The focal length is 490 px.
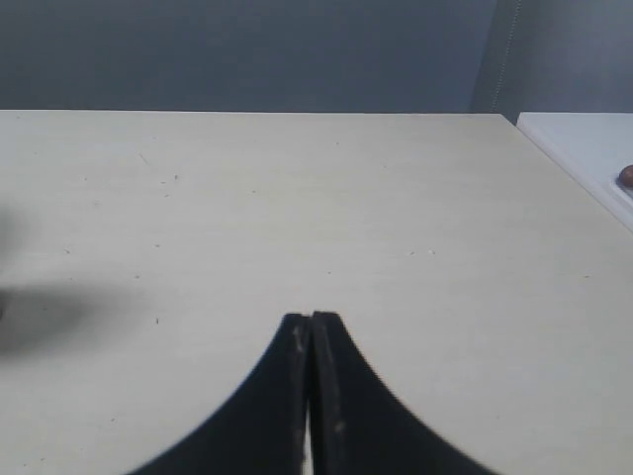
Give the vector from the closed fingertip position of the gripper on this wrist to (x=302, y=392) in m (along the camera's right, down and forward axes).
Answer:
(-0.002, -0.003, -0.038)

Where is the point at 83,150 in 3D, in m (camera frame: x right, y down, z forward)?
(-0.259, -0.074, 0.549)

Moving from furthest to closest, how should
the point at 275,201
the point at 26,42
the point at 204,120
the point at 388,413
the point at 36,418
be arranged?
1. the point at 26,42
2. the point at 204,120
3. the point at 275,201
4. the point at 36,418
5. the point at 388,413

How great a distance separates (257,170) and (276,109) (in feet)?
1.363

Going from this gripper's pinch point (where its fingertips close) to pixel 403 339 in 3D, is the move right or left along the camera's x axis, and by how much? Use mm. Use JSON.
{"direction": "right", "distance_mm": 63}

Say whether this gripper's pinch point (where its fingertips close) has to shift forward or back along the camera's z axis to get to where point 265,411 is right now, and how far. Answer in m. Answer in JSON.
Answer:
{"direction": "back", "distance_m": 0.046}

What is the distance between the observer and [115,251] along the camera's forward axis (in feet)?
1.336

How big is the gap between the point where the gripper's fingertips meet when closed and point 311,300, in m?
0.254

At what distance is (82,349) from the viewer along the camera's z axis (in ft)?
1.058

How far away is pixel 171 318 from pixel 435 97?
0.776m

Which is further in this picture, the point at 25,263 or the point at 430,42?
the point at 430,42

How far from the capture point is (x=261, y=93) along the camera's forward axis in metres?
0.896

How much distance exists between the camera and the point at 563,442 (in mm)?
288

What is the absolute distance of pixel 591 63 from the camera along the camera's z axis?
0.890 m

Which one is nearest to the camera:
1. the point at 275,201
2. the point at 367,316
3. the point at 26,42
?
the point at 367,316

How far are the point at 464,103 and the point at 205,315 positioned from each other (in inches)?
31.72

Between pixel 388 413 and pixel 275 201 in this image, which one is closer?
pixel 388 413

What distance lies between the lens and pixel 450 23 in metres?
0.893

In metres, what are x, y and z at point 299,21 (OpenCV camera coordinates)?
(-0.027, -0.335, 0.839)

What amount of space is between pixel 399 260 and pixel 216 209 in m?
0.179

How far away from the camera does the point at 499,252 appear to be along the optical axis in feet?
1.430

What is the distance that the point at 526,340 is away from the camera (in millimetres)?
352

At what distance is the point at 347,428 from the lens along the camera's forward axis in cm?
7.0

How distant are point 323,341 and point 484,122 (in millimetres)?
642

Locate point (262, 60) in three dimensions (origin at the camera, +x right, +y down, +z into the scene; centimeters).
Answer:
(-9.3, -27.6, 86.4)

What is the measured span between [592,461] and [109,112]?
0.622 metres

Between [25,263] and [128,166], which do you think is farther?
[128,166]
